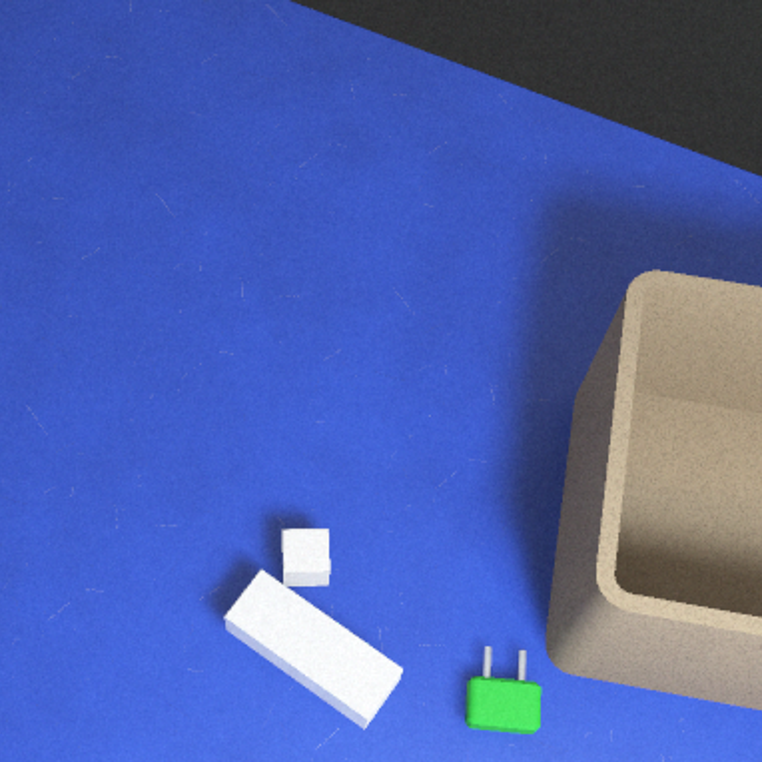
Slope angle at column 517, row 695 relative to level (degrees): 1°
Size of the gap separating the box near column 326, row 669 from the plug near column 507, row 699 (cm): 3.7 cm
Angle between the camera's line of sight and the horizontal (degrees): 64°
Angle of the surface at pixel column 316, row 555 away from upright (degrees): 90°
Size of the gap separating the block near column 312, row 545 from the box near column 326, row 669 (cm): 0.6 cm
